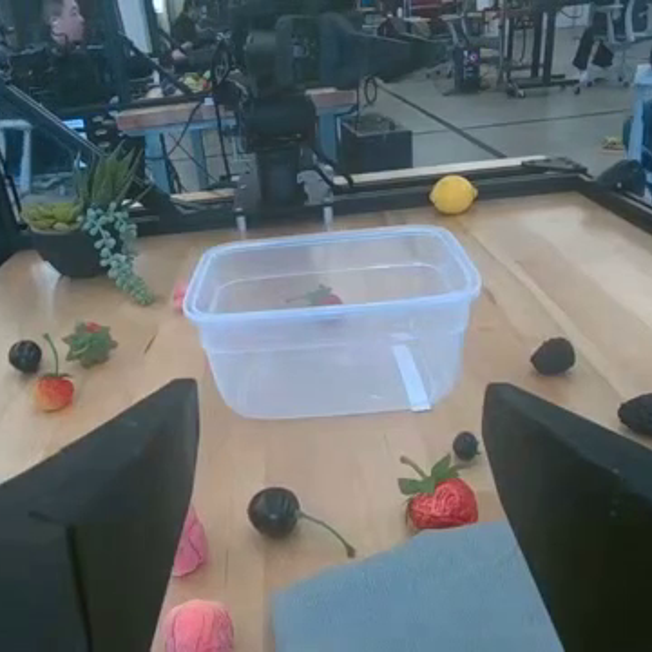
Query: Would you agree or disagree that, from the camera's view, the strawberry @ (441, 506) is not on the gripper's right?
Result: disagree
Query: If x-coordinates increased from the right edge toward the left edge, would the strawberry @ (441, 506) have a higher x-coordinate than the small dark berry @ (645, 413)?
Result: yes
